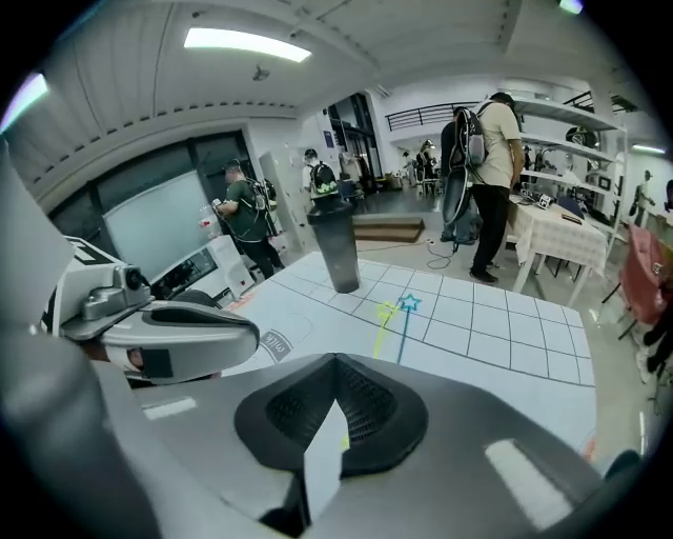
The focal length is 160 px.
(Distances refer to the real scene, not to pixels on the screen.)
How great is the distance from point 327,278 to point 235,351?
0.36 m

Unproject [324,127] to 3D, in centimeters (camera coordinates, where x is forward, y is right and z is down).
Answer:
(307.0, -29.1, -357.9)

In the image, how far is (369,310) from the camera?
30.7 centimetres

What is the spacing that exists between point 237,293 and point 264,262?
0.71m

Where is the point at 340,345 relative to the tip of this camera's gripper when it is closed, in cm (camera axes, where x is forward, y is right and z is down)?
(14.8, 1.3, 6.7)

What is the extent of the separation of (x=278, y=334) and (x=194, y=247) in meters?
2.82

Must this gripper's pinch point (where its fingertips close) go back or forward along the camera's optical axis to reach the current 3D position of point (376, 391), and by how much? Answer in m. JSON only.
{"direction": "back", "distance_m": 0.038}

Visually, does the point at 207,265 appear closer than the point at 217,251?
No

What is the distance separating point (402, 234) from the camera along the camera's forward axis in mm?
2346

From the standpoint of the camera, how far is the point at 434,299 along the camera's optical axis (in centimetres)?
28.2

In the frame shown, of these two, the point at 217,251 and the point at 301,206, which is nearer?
the point at 217,251

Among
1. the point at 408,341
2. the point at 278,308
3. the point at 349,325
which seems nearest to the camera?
the point at 408,341

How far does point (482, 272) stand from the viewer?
3.866 feet

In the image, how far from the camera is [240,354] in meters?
0.09

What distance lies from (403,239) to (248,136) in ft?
10.25

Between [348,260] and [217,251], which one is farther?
[217,251]

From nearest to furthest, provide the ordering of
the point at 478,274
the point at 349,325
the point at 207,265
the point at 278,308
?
the point at 349,325 → the point at 278,308 → the point at 478,274 → the point at 207,265

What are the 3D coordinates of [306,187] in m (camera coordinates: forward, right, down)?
(2.616, -0.533, -1.550)

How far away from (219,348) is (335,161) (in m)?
4.61

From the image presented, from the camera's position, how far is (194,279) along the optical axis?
6.904ft

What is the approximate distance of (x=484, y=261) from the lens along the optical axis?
1114mm

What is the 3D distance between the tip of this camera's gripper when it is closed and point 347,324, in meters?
0.19

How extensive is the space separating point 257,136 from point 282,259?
7.373 feet

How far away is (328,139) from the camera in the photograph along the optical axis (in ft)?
10.69

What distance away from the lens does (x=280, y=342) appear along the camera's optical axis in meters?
0.29

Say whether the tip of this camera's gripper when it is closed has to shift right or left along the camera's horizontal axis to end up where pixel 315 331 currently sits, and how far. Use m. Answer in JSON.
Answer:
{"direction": "left", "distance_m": 0.032}

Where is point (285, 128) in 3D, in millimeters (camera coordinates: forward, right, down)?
(2393, -994, -2848)
